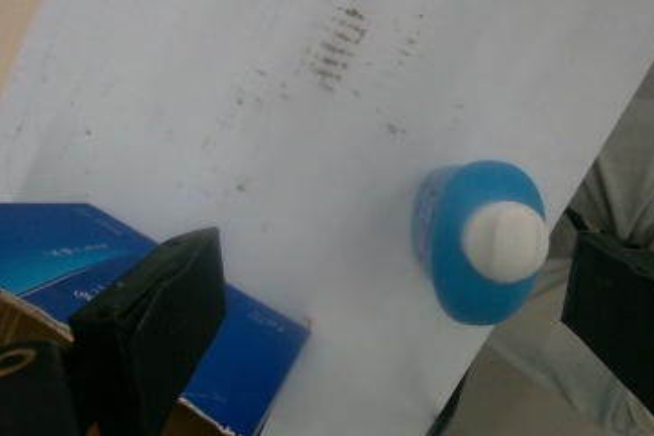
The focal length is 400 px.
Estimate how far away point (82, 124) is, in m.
0.36
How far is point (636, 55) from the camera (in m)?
0.32
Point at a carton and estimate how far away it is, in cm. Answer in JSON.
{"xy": [69, 249], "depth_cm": 27.8}
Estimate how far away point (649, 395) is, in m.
0.07
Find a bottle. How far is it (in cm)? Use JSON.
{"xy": [476, 244], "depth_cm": 15.9}
